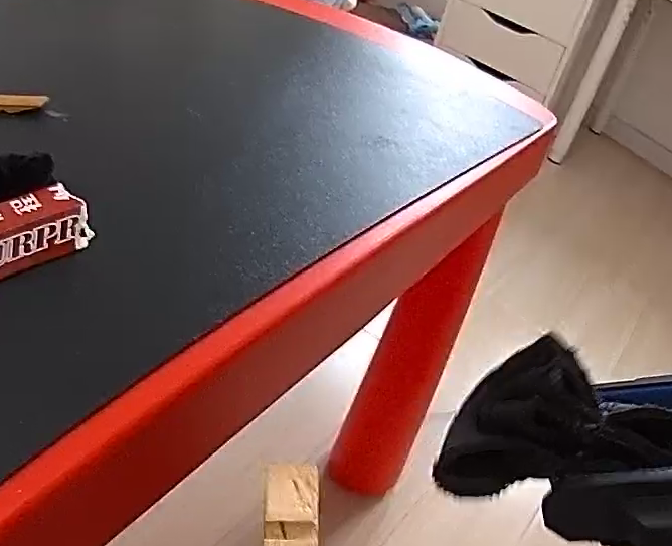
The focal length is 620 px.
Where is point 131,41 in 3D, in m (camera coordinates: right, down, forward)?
(-0.124, -0.156, 0.366)

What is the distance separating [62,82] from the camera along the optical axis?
306 millimetres

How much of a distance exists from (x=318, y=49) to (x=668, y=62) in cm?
178.0

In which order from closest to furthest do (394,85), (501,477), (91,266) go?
(501,477) → (91,266) → (394,85)

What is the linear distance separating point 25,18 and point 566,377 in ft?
1.425

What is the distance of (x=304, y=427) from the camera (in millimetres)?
753

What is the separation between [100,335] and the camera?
17.3 centimetres

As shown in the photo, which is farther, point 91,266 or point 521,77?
point 521,77

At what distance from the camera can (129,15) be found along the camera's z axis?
1.355ft

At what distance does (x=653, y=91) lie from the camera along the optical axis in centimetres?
178.3

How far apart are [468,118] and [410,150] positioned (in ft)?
0.258

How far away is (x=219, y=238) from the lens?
0.220 m

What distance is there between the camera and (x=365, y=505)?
0.672m

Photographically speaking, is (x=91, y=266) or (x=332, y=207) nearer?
(x=91, y=266)

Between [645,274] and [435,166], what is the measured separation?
117.5cm

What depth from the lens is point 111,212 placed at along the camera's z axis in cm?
21.9

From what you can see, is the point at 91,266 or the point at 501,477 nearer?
the point at 501,477

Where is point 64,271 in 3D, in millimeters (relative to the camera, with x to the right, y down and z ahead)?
(-88, -4, 191)

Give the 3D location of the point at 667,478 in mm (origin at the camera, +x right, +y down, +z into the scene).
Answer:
(75, 41, 119)

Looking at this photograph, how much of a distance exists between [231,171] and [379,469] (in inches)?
19.18

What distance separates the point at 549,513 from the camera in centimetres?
13.4

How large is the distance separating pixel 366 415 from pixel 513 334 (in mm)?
442

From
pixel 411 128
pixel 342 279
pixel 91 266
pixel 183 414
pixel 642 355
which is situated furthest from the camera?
pixel 642 355
